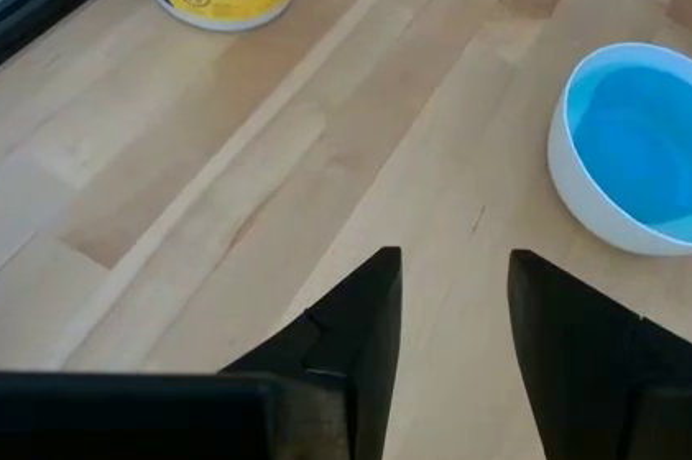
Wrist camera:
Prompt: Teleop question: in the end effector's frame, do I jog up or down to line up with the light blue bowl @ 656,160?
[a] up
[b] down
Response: b

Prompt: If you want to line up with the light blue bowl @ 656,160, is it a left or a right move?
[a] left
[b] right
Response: b

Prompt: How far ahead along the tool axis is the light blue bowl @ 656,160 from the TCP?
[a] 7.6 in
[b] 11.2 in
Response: b

